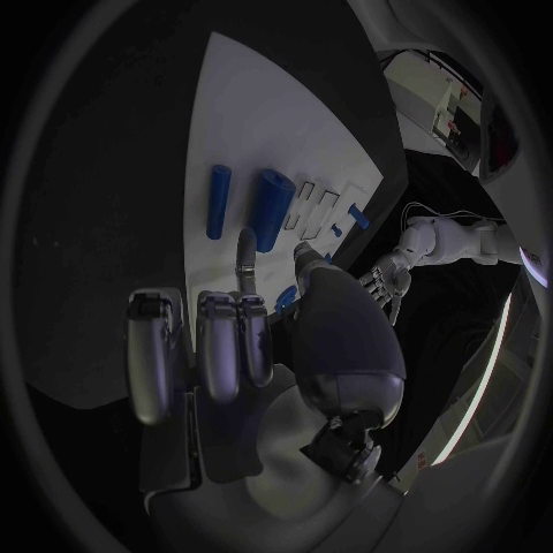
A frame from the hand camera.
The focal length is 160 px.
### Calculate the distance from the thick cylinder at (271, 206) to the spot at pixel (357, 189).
about 216mm

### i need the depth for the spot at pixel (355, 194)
about 241mm

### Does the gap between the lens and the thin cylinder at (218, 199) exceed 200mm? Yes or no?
no

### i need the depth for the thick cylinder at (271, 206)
about 107mm

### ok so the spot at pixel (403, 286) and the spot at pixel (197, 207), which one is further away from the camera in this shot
the spot at pixel (403, 286)

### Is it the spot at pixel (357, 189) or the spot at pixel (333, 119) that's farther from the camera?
the spot at pixel (357, 189)

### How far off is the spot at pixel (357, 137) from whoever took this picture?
about 145mm

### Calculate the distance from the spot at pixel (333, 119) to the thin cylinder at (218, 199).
about 124mm

